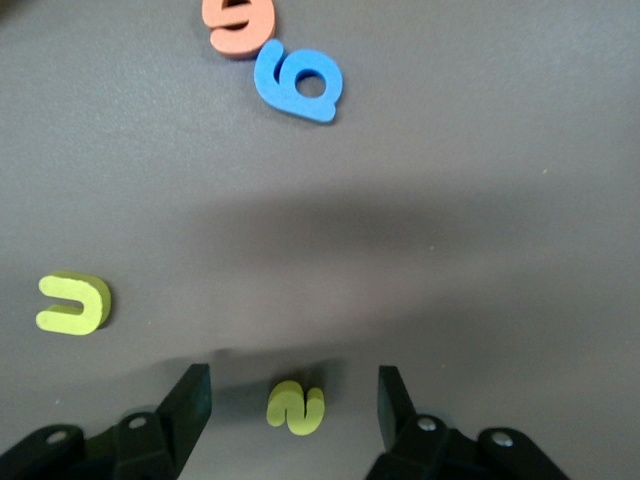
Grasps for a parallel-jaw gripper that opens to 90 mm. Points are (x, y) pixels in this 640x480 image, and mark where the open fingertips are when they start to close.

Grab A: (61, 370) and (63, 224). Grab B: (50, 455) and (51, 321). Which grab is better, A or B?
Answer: A

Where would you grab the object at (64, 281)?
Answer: [[18, 291], [138, 311]]

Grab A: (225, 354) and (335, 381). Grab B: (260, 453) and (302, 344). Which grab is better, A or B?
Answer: B

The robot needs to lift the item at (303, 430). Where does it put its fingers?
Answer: [[279, 442], [311, 364]]

